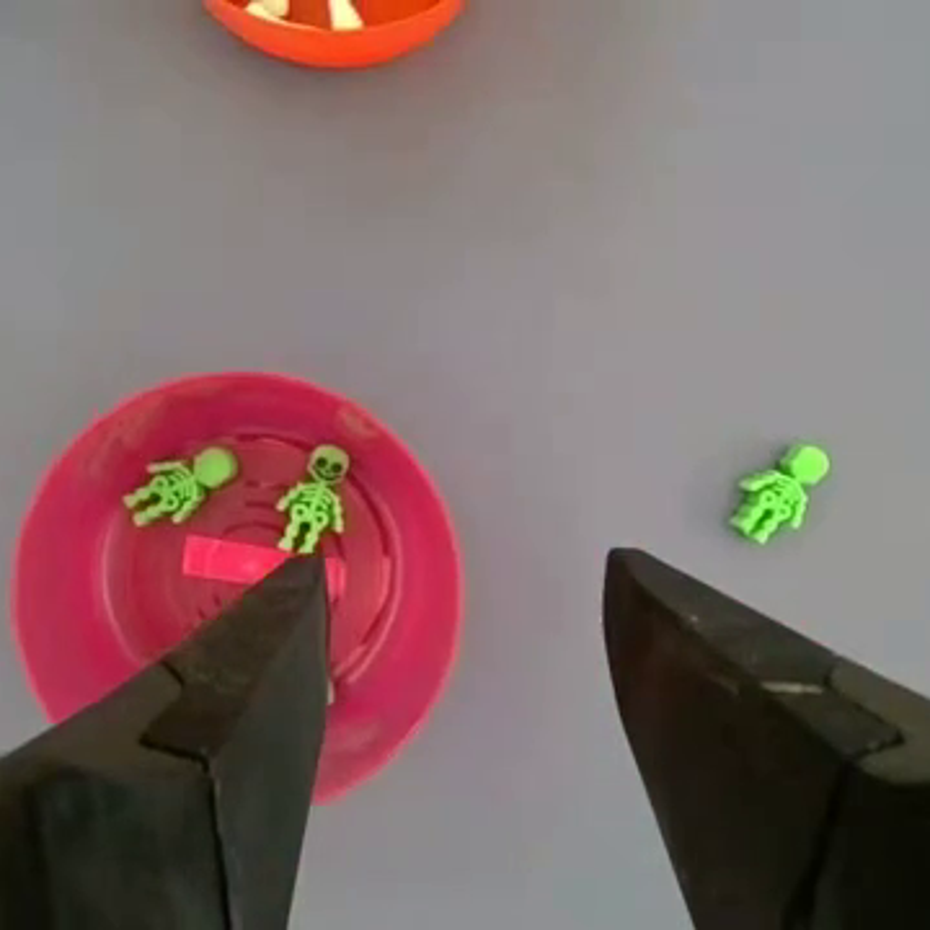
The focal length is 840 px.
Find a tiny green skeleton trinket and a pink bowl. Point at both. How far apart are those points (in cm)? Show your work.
Tiny green skeleton trinket: at (776, 489), depth ≈ 26.1 cm
Pink bowl: at (120, 585), depth ≈ 25.7 cm
Gap in the image plane ≈ 20.5 cm
Depth gap = 26.1 - 25.7 = 0.4 cm
Distance = √(gap in the image plane² + depth gap²) = √(20.5² + 0.4²) = 20.5 cm
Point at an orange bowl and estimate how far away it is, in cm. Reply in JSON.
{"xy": [298, 40], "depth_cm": 23.3}
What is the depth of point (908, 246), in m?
0.271
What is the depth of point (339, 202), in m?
0.262
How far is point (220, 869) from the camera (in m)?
0.062
